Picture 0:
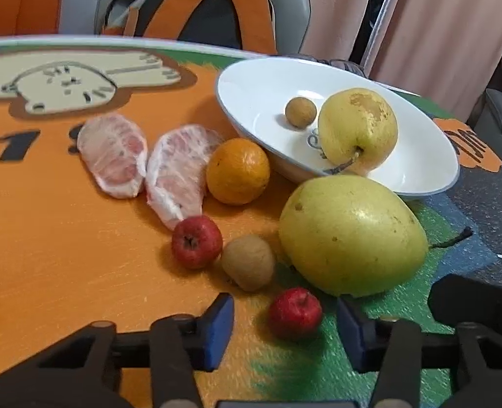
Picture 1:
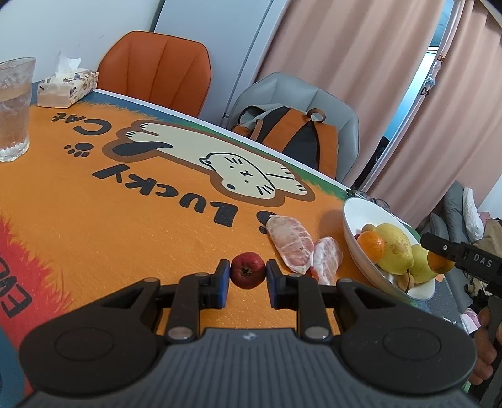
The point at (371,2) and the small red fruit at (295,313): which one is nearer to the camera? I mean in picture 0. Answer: small red fruit at (295,313)
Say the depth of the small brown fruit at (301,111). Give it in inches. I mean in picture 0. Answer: 11.6
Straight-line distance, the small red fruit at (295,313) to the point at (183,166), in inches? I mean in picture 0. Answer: 4.5
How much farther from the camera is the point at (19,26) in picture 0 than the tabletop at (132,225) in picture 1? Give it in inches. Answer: 20.7
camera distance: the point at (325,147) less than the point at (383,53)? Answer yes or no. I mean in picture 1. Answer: yes
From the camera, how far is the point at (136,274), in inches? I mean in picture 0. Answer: 6.9
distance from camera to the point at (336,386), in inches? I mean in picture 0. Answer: 5.9
